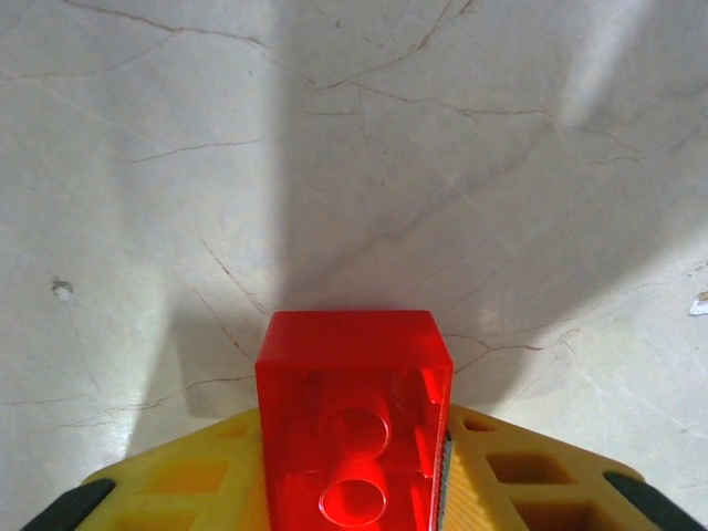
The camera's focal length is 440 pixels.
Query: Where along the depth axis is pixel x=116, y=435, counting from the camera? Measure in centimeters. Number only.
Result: 10.0
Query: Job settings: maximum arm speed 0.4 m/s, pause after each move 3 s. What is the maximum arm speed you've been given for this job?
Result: The maximum arm speed is 0.4 m/s.
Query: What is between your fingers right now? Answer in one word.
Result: Brick
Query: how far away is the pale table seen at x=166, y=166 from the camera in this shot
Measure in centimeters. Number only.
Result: 8.0
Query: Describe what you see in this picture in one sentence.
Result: Two yellow gripper fingers hold a red toy brick, with its hollow side showing, above a pale, marble-like surface with reddish-brown veins and soft shadows.
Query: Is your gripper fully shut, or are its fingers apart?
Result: Partly open, around an object
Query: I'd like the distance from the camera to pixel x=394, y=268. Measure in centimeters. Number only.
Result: 8.8
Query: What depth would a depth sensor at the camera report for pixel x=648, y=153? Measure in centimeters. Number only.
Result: 8.2
